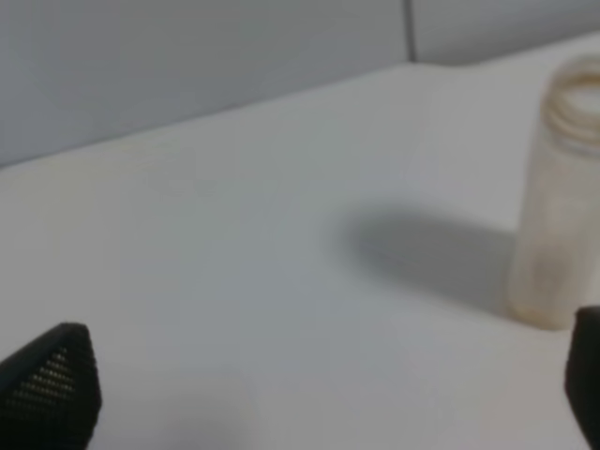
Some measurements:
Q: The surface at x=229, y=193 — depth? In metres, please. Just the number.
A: 0.415
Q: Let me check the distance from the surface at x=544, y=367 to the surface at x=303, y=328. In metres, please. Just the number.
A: 0.128
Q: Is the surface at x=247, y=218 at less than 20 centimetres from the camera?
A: Nope
